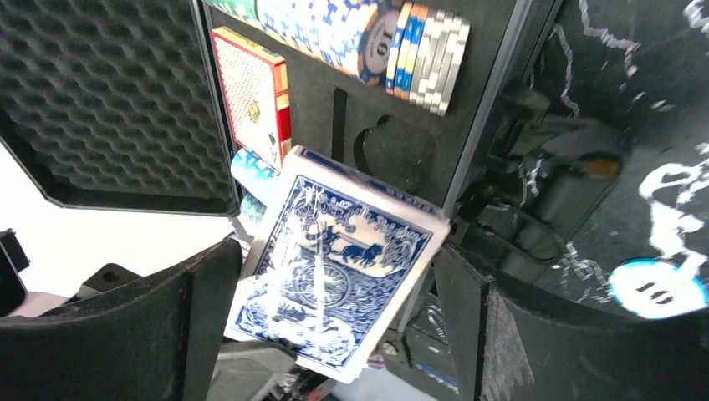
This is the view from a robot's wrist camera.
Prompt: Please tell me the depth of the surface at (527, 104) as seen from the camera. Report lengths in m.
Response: 0.141 m.

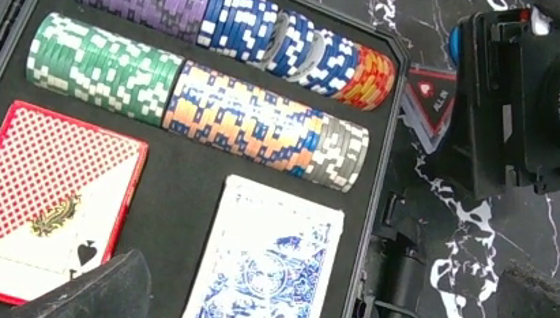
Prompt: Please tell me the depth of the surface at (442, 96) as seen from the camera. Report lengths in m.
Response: 0.409 m.

